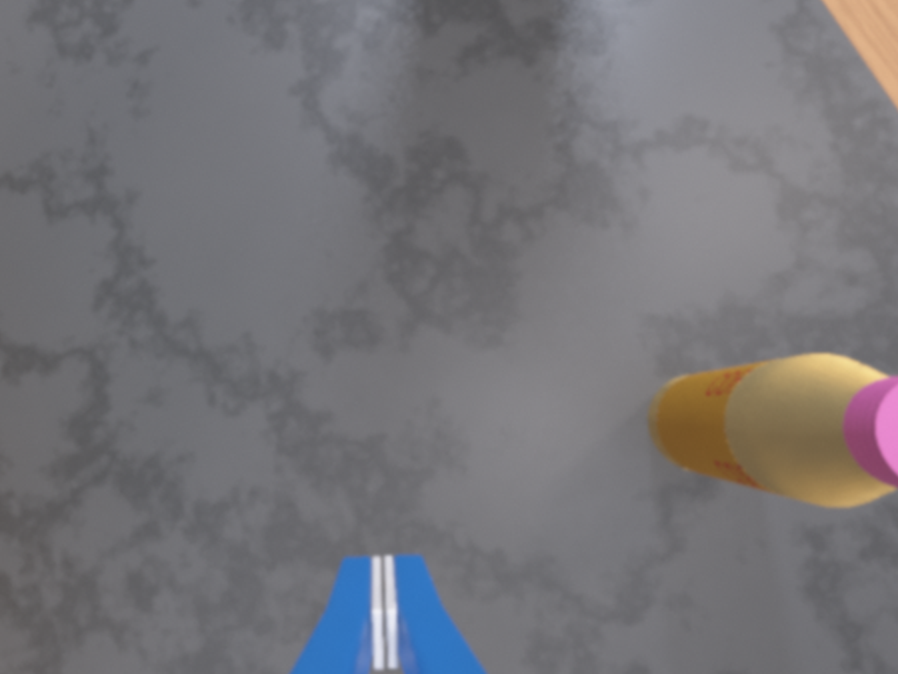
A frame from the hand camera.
How far must I translate sideways so my jaws align with the bottle at (833, 431)?
(1) right: 12.8 cm
(2) left: 12.8 cm

(1)

If you want to line up with the spot at pixel (415, 397), is it a left or a right move?
(1) right
(2) left

(1)

What is the depth gap between the gripper fingertips and the bottle at (833, 431), along the approach direction only?
(1) 1.6 cm
(2) 2.7 cm

(2)

how far in front of the tool tip is the spot at pixel (415, 397), along the approach
(1) 12.2 cm
(2) 18.5 cm
(3) 27.9 cm
(4) 8.1 cm

(2)

How much more forward travel do the fingers need to be level with the spot at pixel (135, 319)?
(1) 22.1 cm
(2) 5.1 cm
(3) 2.5 cm
(4) 10.6 cm

(1)

